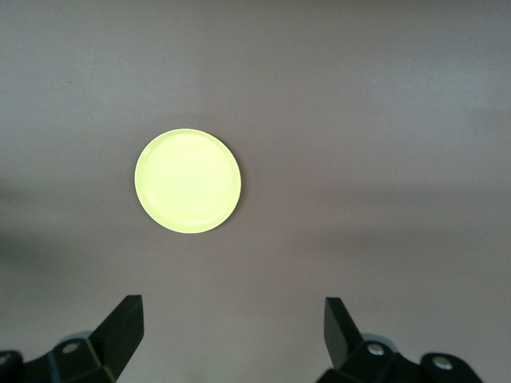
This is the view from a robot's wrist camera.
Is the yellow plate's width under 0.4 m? yes
